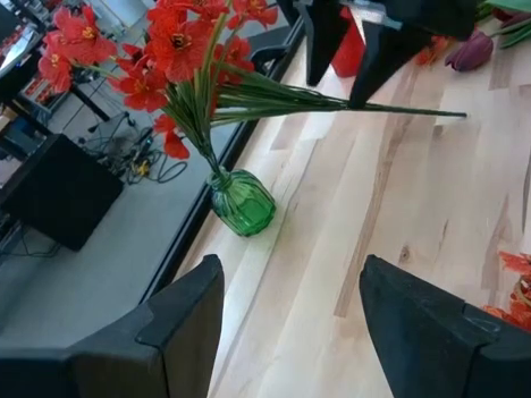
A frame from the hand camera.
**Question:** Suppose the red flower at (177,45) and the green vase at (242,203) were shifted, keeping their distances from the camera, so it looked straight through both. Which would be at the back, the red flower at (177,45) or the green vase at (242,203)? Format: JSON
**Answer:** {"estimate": "the green vase"}

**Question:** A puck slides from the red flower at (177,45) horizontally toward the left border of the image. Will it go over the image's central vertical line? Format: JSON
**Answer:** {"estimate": "no"}

